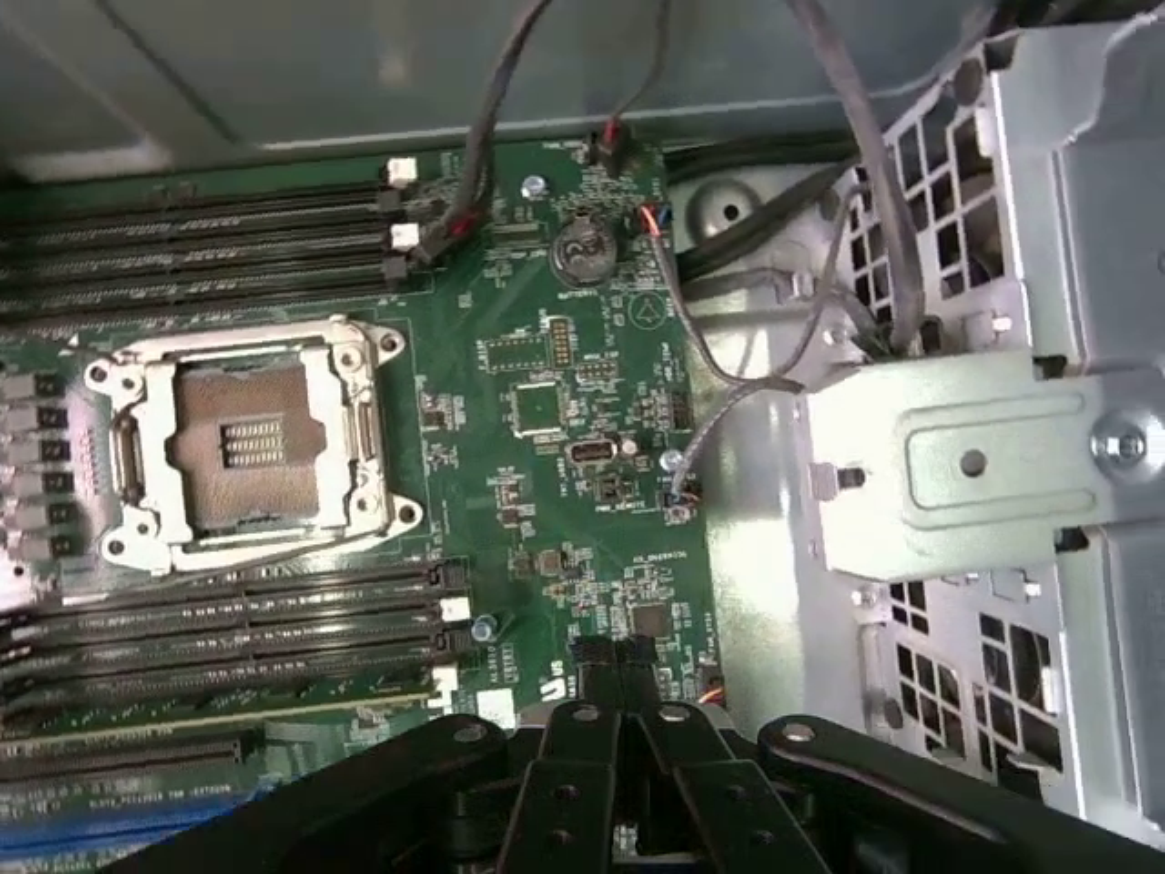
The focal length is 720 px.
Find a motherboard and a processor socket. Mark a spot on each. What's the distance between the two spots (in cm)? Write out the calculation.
Motherboard: pixel (330, 487), depth ≈ 22.8 cm
Processor socket: pixel (248, 456), depth ≈ 23.1 cm
Difference across the image ≈ 2.9 cm
Depth difference = 23.1 − 22.8 = 0.3 cm
Total distance = √(difference across the image² + depth difference²) = √(2.9² + 0.3²) = 2.9 cm
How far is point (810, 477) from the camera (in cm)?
16.1
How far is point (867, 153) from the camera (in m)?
0.157
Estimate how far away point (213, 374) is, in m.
0.229
